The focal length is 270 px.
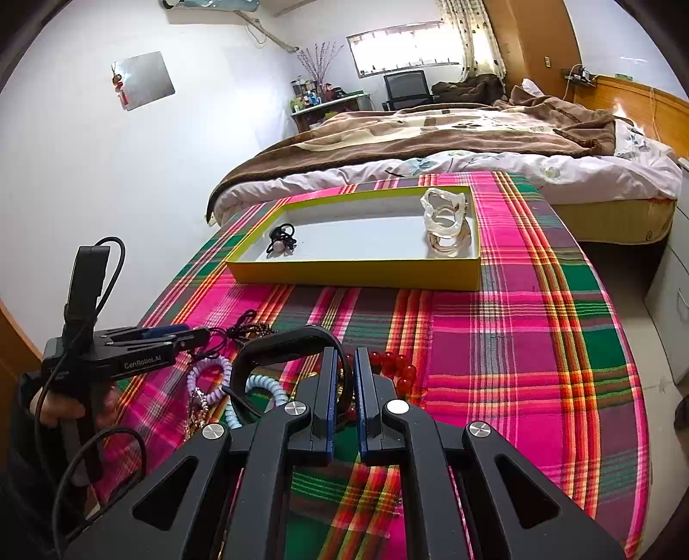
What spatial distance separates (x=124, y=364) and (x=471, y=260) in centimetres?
26.8

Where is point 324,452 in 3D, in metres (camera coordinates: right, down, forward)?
(-0.005, 0.044, 0.061)

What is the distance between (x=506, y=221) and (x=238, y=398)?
0.31 m

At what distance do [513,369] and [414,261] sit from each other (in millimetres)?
111

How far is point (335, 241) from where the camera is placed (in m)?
0.32

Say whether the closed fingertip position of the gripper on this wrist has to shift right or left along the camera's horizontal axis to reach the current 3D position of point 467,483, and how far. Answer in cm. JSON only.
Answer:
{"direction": "right", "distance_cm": 3.2}

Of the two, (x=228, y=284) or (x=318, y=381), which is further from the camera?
(x=228, y=284)

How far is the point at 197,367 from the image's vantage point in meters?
0.22

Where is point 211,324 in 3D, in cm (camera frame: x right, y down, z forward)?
(-14.8, 4.0, 27.2)

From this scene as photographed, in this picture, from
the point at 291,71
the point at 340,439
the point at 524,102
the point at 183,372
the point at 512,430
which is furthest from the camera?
the point at 291,71

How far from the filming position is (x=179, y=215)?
1.32 meters

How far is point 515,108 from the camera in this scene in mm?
1136

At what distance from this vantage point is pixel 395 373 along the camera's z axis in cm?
17.0

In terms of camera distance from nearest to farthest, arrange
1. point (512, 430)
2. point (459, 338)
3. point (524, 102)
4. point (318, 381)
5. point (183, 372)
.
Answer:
point (318, 381) → point (512, 430) → point (459, 338) → point (183, 372) → point (524, 102)

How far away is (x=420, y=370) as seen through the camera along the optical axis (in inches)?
6.58

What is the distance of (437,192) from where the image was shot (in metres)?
0.27

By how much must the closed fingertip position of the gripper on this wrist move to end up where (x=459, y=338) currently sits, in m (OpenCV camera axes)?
(0.083, -0.001, 0.046)

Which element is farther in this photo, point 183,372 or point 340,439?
point 183,372

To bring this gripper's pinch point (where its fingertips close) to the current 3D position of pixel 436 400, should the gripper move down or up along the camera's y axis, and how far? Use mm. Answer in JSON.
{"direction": "down", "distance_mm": 33}

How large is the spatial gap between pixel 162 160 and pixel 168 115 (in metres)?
0.32

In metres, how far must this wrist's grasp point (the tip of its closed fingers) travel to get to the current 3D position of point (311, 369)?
0.07

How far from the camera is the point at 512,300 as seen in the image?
183 mm

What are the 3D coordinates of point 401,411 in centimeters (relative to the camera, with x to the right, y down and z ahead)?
(1.8, 3.7, 7.2)

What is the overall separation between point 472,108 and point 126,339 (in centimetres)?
215.9

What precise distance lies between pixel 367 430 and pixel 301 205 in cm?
36.5

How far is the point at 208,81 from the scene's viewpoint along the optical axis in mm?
1297

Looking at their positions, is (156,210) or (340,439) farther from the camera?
(156,210)
